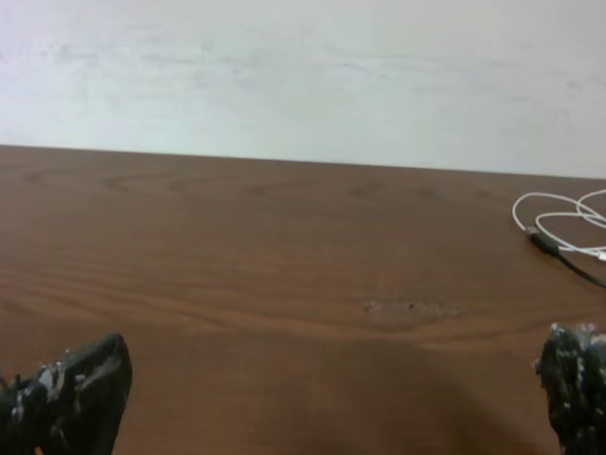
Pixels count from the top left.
Using depth, how far is pixel (6, 214) from pixel (56, 387)?
Answer: 51.2 cm
Using depth, how far is pixel (352, 48) from pixel (100, 240)?
Answer: 38.1 cm
Using depth, how far is pixel (364, 226) from pixel (311, 90)?
Answer: 22.1 cm
how about pixel (311, 90), is it farther than 100 cm from the camera
Return a boolean.
Answer: false
Does the gap between the lens and pixel (6, 214) exceed 20 cm? Return a boolean.
Answer: true
distance camera pixel (138, 286)
Answer: 38.0 cm
